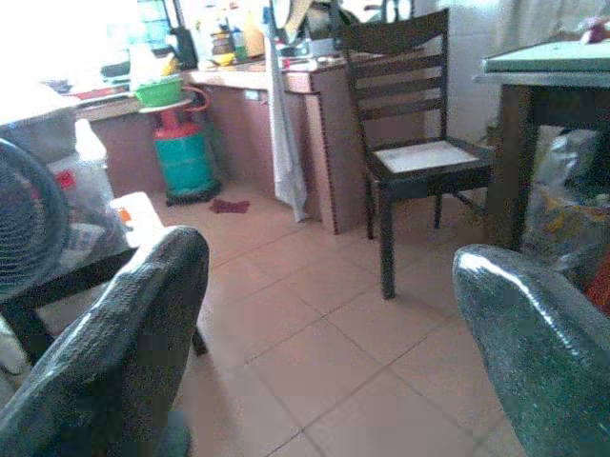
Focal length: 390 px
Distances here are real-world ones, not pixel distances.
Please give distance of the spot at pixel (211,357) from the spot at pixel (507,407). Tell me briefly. approx 119.6 cm
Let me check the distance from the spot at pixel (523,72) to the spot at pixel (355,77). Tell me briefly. Around 70.6 cm.
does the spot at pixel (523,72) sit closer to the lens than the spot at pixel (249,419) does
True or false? true
